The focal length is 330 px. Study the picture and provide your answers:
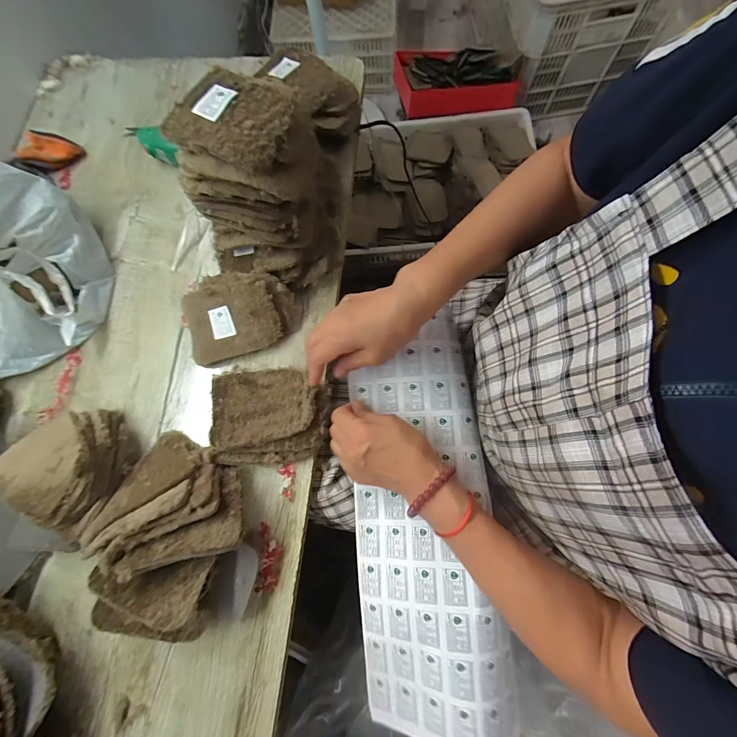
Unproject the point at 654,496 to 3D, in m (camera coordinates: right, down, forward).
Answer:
(0.134, 0.060, 0.153)

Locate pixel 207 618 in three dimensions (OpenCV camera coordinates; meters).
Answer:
(-0.174, 0.271, 0.354)

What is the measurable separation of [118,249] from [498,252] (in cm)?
56.6

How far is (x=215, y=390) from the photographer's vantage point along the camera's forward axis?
1.351 ft

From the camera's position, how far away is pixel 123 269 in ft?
1.67

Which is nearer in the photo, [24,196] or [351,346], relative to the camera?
[351,346]

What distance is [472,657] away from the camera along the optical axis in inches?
12.58

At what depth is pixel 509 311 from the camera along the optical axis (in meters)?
0.26

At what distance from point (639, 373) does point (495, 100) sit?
115.9 centimetres

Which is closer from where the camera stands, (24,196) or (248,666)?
(248,666)

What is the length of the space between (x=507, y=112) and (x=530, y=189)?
2.821 feet

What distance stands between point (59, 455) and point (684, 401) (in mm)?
547

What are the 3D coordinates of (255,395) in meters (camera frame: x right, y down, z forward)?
(-0.141, 0.034, 0.407)

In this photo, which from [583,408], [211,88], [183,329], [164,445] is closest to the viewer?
[583,408]

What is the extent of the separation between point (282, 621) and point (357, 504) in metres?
0.15

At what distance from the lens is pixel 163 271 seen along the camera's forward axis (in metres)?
0.50

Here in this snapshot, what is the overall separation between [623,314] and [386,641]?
384 mm

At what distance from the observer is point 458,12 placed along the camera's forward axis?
1.23 metres

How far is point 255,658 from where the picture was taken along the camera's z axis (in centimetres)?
36.0

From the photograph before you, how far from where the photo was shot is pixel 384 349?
0.30 metres

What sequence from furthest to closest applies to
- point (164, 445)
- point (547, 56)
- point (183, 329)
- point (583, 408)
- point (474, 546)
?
point (547, 56) > point (183, 329) > point (164, 445) > point (474, 546) > point (583, 408)

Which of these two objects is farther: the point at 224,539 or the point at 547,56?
the point at 547,56

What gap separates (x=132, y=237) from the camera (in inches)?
20.60
